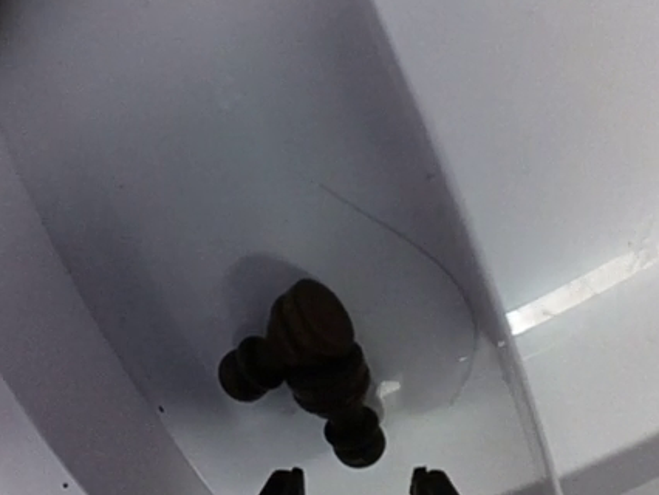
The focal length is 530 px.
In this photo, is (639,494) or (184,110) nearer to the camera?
(184,110)

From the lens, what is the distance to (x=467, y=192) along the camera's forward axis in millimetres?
93

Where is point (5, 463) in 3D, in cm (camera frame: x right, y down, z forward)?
(-9.7, 6.5, 12.9)

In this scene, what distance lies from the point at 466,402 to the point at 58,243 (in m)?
0.094

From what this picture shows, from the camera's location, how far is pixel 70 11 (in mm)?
87

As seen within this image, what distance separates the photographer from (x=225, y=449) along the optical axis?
117mm

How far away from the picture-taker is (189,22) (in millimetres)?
87

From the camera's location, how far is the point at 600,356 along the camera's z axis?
0.336 feet

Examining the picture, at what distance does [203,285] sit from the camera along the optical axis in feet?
0.339

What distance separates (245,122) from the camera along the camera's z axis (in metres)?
0.092

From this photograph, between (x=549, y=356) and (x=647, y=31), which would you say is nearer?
(x=647, y=31)

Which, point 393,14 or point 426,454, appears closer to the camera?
point 393,14

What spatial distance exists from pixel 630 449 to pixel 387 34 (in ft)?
0.366

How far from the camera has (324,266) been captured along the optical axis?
100mm

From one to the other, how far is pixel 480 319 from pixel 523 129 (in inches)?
1.50

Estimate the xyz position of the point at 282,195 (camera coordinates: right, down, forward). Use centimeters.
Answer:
(-0.9, -0.9, 9.6)

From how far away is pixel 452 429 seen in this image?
11.1 cm

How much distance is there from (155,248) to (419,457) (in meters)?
0.074

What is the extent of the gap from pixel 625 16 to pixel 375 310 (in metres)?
0.074

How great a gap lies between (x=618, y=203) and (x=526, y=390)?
44mm

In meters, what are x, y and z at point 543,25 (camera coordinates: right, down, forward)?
(0.038, -0.039, 0.082)
